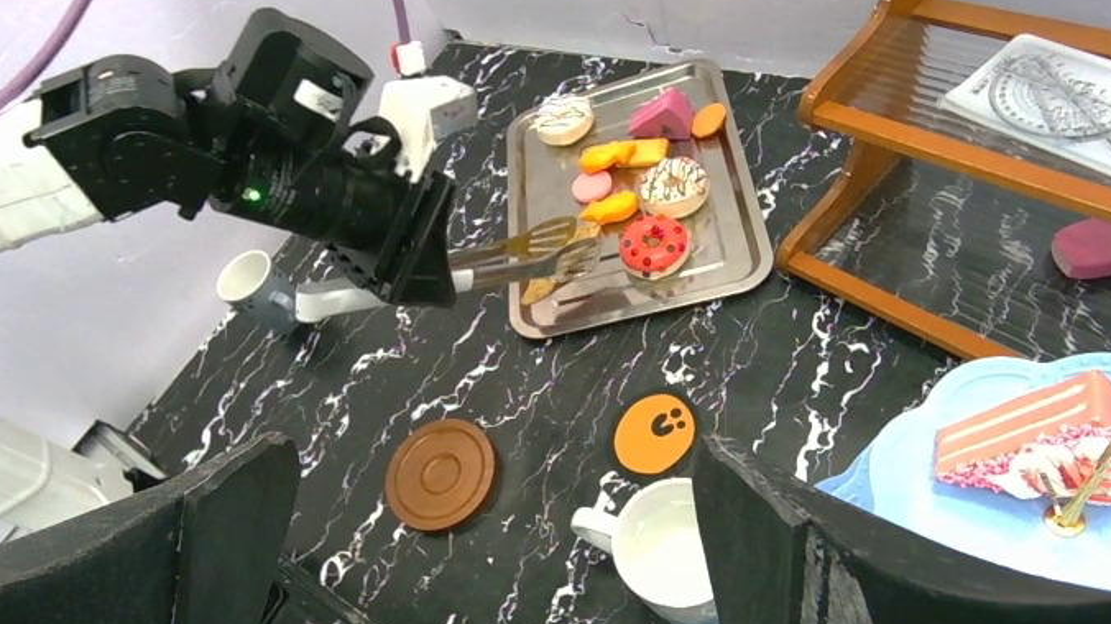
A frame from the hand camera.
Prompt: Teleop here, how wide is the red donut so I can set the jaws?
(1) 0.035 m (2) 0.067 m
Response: 2

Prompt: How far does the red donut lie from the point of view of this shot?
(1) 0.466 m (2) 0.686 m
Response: 2

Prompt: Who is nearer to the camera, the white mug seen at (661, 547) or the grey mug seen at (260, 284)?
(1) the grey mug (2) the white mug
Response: 2

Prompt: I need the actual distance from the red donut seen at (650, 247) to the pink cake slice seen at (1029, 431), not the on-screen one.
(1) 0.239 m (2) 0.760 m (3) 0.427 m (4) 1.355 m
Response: 3

